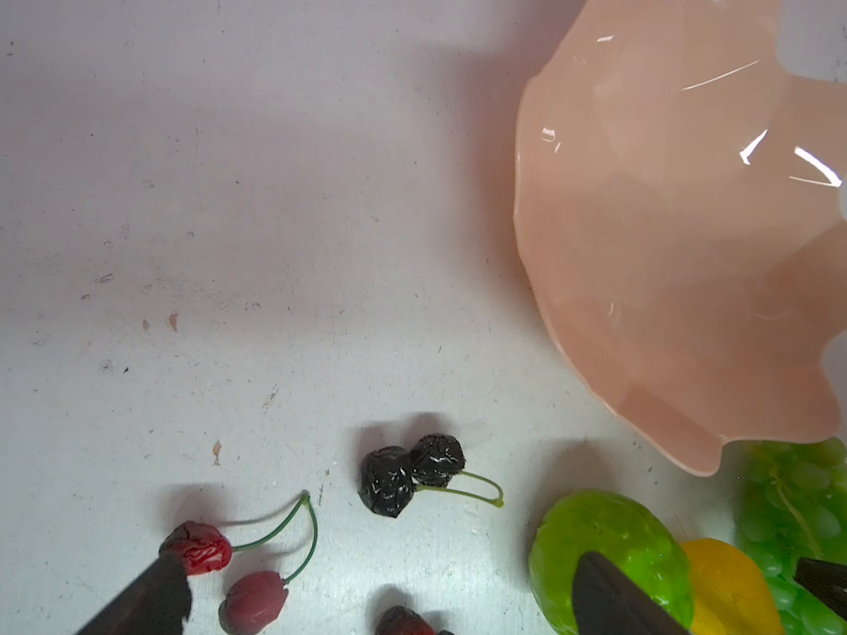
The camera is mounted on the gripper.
1. Along the approach direction, how far is the fruit bowl near x=703, y=269 past the fingertips?
approximately 21.3 centimeters
2. The gripper needs to line up with the bumpy green ball near x=596, y=520; what side-to-side move does that take?
11.4 centimeters right
3. Please report the distance between the lens and the bumpy green ball near x=596, y=520.
approximately 22.1 centimeters
